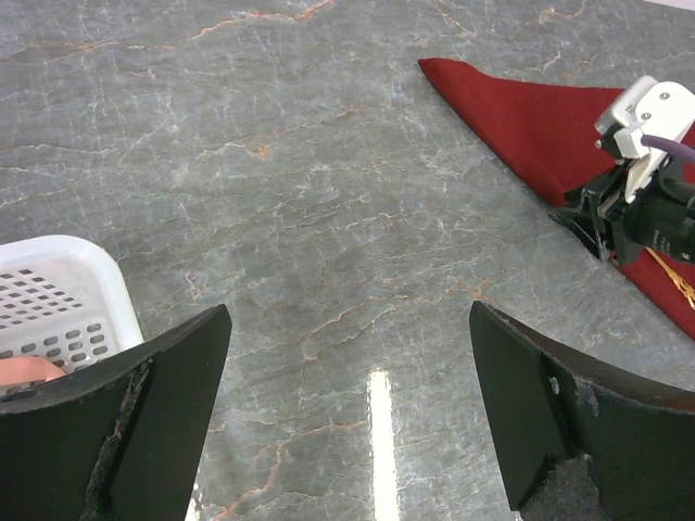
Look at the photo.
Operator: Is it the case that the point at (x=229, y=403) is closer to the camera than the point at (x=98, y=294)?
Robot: no
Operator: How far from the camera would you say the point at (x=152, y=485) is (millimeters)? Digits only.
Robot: 93
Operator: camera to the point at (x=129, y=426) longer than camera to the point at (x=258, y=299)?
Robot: no
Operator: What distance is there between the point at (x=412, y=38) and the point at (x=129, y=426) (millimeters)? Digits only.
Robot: 492
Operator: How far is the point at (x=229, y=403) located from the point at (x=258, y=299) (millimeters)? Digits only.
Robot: 92
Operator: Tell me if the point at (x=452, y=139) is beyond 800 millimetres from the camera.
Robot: no
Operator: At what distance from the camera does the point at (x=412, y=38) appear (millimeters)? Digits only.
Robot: 471
